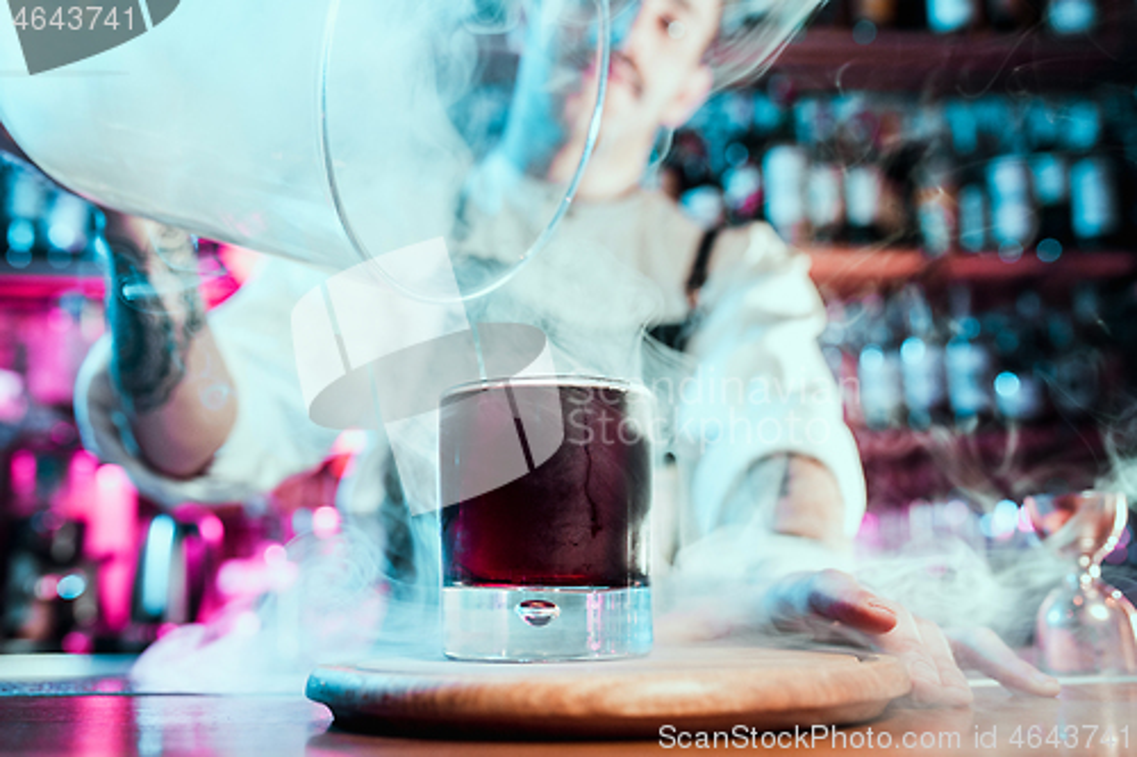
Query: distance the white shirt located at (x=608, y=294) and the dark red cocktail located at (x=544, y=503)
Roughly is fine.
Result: 56cm
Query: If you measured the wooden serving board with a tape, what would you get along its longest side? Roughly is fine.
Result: 23cm
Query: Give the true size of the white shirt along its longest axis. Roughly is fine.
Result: 59cm
